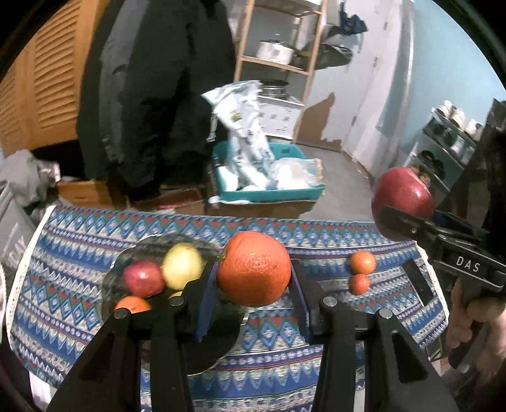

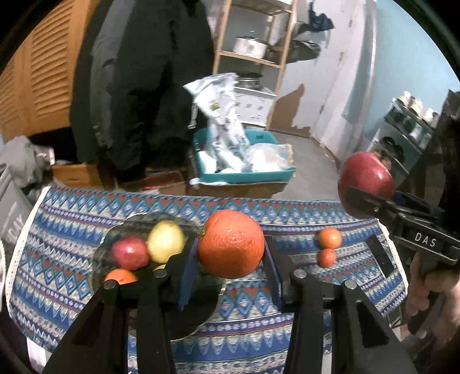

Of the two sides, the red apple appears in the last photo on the left.
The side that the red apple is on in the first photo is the left.
